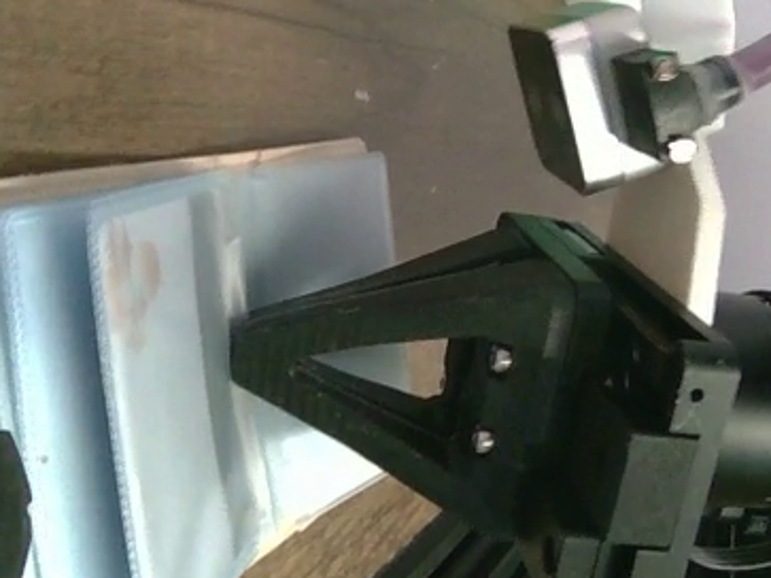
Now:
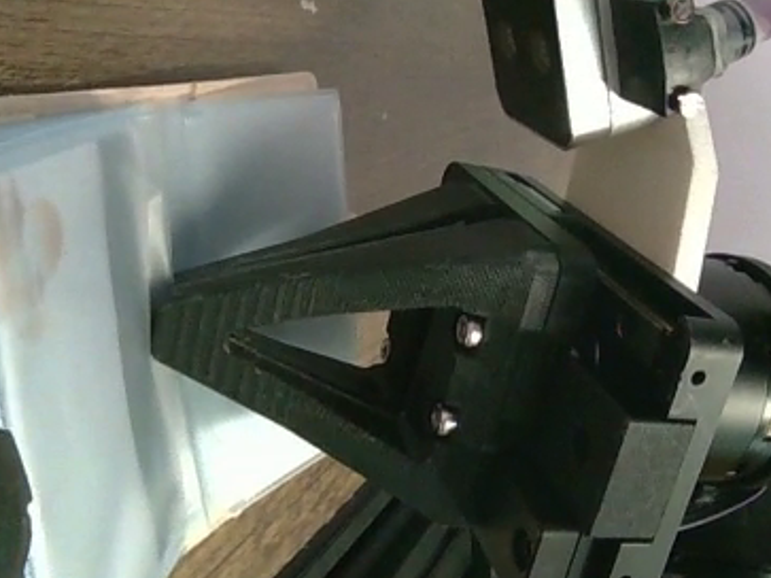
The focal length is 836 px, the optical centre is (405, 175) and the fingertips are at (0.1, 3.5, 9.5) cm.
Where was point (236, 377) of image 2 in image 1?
[301, 399]
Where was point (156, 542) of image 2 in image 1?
[232, 543]
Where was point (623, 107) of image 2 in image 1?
[632, 156]
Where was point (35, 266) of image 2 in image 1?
[139, 292]
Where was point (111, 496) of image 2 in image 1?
[196, 497]
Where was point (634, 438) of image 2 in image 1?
[638, 451]
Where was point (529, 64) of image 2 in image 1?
[552, 122]
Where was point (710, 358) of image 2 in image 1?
[706, 377]
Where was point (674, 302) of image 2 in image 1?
[677, 329]
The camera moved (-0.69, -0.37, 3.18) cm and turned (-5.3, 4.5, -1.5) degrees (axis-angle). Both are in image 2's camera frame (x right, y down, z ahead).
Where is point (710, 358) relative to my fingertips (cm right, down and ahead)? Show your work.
Same point in image 1: (706, 377)
Lens distortion: small
Without the rotation = (706, 377) rotated by (5.3, -4.5, 1.5) degrees = (625, 299)
Parallax in x = 625 - 710 = -85 px
Pixels from centre = 625 - 405 = 220 px
Depth = (focal length × move right - pixels from centre × move ahead) / parallax = (836 × (-0.69) - 220 × 3.18) / (-85) = (-576.84 - 699.6) / (-85) = -1276.44 / (-85) = 15.0 cm
Right of the camera = (x - centre x) × depth / focal length = (710 - 405) × 15.0 / 836 = 5.5 cm
Down from the camera = (y - centre y) × depth / focal length = (358 - 175) × 15.0 / 836 = 3.3 cm
Offset = (right, down, depth) - fingertips = (5.5, 3.3, 15.0) - (0.1, 3.5, 9.5) = (5.4, -0.2, 5.5) cm
If I closed now, would that point be between the fingertips? no
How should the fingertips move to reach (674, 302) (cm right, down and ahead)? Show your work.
Same point in image 1: (677, 329)
Lens distortion: small
Without the rotation = (677, 329) rotated by (5.3, -4.5, 1.5) degrees = (600, 254)
Parallax in x = 600 - 674 = -74 px
Pixels from centre = 600 - 405 = 195 px
Depth = (focal length × move right - pixels from centre × move ahead) / parallax = (836 × (-0.69) - 195 × 3.18) / (-74) = (-576.84 - 620.1) / (-74) = -1196.94 / (-74) = 16.2 cm
Right of the camera = (x - centre x) × depth / focal length = (674 - 405) × 16.2 / 836 = 5.2 cm
Down from the camera = (y - centre y) × depth / focal length = (302 - 175) × 16.2 / 836 = 2.5 cm
Offset = (right, down, depth) - fingertips = (5.2, 2.5, 16.2) - (0.1, 3.5, 9.5) = (5.1, -1.0, 6.7) cm
If I closed now, would that point be between the fingertips? no
